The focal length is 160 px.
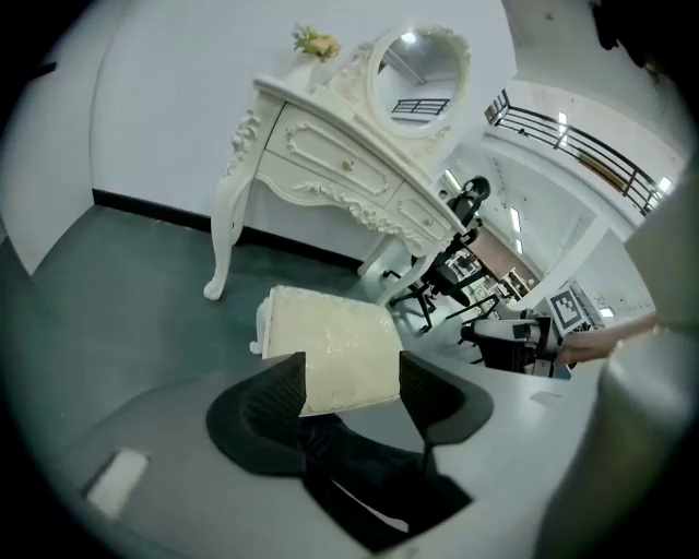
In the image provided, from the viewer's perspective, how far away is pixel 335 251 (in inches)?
46.36

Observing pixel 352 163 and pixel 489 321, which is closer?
pixel 489 321

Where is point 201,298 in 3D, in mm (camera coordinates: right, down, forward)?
(-642, 87, 557)

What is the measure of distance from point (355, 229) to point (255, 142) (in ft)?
2.754

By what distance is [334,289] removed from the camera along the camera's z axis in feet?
3.582

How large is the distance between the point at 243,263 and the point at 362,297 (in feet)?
2.660

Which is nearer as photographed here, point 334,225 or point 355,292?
point 334,225

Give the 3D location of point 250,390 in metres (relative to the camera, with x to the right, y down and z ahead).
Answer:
(-0.036, 0.040, 0.046)

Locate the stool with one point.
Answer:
(334, 346)

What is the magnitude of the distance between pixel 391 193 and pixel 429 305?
135.9cm

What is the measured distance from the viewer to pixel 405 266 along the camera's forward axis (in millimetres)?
2088

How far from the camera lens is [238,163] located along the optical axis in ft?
0.995

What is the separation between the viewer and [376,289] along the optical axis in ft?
4.517

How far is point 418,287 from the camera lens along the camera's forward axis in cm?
151.9

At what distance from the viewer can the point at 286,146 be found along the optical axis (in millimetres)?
308

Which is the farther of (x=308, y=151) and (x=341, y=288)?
(x=341, y=288)

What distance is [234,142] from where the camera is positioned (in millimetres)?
263

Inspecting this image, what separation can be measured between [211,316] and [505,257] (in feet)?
22.351
